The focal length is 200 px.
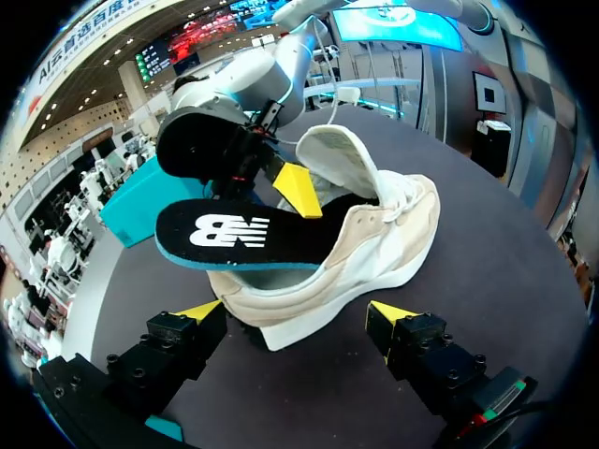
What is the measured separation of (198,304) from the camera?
24.0cm

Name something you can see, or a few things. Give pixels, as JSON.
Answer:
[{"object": "tongue", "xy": [337, 158]}]

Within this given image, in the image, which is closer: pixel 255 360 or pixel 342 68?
pixel 255 360

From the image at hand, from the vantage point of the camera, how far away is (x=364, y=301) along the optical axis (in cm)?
19.2

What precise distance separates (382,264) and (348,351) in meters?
0.09

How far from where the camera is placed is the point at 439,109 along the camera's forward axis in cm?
119.9

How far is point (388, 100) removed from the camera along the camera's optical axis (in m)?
2.73

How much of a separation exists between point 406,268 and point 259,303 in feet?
0.49

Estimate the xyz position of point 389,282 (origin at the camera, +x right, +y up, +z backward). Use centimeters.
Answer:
(9.4, -5.4, -18.2)

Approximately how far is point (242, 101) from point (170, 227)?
23.2cm

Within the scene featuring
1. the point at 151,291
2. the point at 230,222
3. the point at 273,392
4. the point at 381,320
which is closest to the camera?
the point at 381,320

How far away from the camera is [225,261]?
0.292ft

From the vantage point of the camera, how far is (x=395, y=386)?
0.393 feet

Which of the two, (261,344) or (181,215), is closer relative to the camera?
(181,215)

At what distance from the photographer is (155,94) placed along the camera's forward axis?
4371mm

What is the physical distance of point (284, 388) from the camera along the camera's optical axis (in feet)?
0.48

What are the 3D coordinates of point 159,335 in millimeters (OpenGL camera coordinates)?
(-53, -41, -54)

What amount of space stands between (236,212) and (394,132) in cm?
55.5
